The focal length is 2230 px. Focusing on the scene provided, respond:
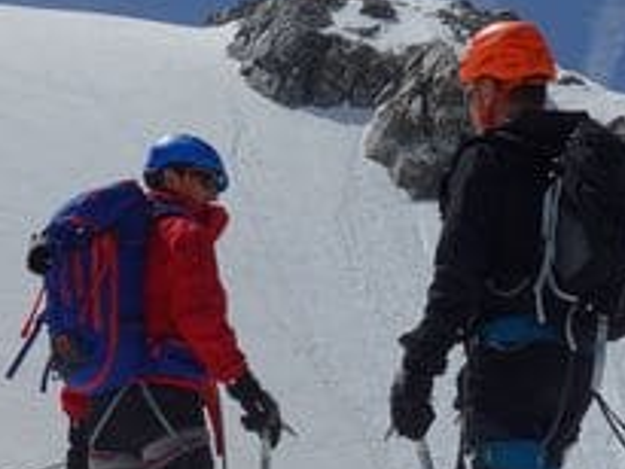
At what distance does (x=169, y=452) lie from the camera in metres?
7.62

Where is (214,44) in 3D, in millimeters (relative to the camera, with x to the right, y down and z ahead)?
(-2339, -4547, 53286)

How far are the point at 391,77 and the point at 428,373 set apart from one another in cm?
4118

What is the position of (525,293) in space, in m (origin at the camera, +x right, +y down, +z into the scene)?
(0.62, 0.17, 6.48)

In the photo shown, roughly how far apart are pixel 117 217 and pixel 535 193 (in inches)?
73.0

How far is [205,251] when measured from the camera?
7726 millimetres

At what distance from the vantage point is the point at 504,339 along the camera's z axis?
6.52 metres

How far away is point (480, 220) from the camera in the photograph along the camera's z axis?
6457mm

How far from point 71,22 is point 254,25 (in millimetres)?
4785

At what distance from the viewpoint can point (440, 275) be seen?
6381 millimetres

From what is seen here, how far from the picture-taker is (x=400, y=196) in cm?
4225

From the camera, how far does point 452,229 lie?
6.43 metres

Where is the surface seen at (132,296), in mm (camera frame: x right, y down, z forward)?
(-628, 218, 7750)

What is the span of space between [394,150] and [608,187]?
3733cm

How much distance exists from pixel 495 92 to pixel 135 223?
165 cm

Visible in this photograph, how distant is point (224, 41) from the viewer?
5354 centimetres

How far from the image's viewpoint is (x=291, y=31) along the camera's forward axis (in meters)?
49.6
